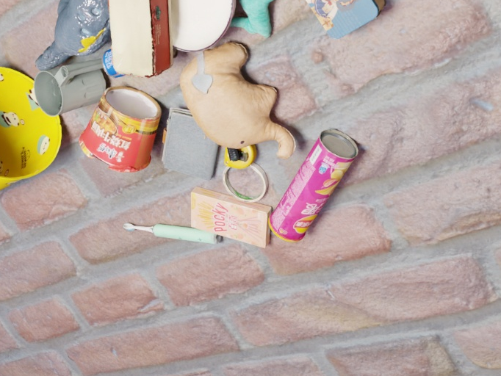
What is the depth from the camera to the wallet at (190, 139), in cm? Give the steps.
Opposite edges: (188, 110), (188, 176)
Real span parallel to the image plane ≈ 12.0 cm
Apparent span = 176 - 110 = 66 px
Focal length ≈ 670 px
Depth = focal length × real span / apparent span = 670 × 12.0 / 66 = 121.8 cm
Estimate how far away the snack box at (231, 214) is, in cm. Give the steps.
Opposite edges: (190, 207), (268, 227)
Real span parallel to the image plane ≈ 15.4 cm
Apparent span = √((268 - 190)² + (227 - 207)²) = 81 px
Depth = focal length × real span / apparent span = 670 × 15.4 / 81 = 127.4 cm
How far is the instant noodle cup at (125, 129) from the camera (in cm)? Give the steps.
Opposite edges: (148, 94), (108, 167)
Real span parallel to the image plane ≈ 15.1 cm
Apparent span = √((148 - 108)² + (167 - 94)²) = 83 px
Depth = focal length × real span / apparent span = 670 × 15.1 / 83 = 121.9 cm
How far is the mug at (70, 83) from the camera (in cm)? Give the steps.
Opposite edges: (34, 97), (105, 78)
Real span parallel to the image plane ≈ 13.3 cm
Apparent span = √((105 - 34)² + (97 - 78)²) = 73 px
Depth = focal length × real span / apparent span = 670 × 13.3 / 73 = 122.1 cm
